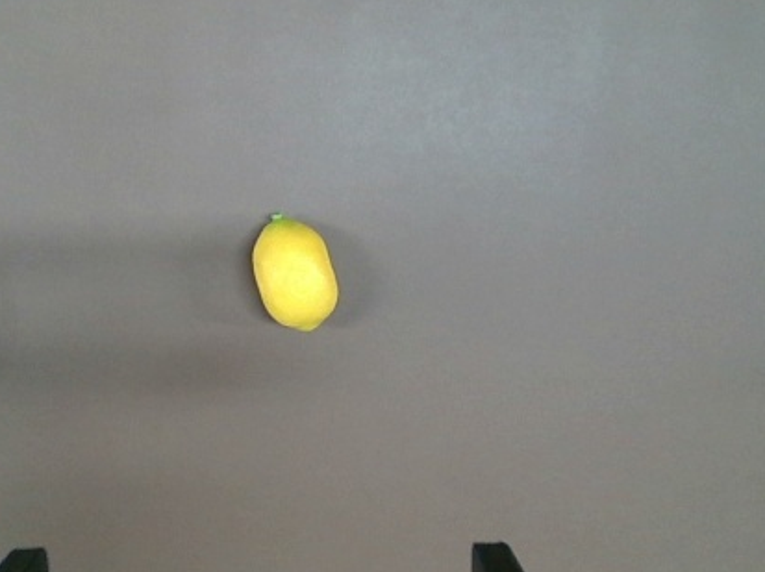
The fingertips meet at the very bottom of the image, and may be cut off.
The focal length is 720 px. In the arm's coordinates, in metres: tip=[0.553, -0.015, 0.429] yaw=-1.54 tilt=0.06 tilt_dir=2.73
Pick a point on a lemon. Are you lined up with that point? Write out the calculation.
Lemon: pixel (291, 258)
Going straight down, the gripper lands at: (304, 286)
Gap right in the image ≈ -0.009 m
Gap up in the image ≈ 0.020 m
Image right, in the arm's axes = (cos(yaw), sin(yaw)) = (cos(-1.54), sin(-1.54)) = (0.031, -1.000)
Image up, in the arm's axes = (-sin(yaw), cos(yaw)) = (1.000, 0.031)
Move = gap right × image right + gap up × image up = -0.009 × (0.031, -1.000) + 0.020 × (1.000, 0.031) = (0.020, 0.010) m
Target = tip + move = (0.553, -0.015) + (0.020, 0.010) = (0.573, -0.005) m
Distance to move = √(0.020² + 0.010²) = 0.022 m
Lined up (within 0.02 m)? 0.022 ≥ 0.02, so no
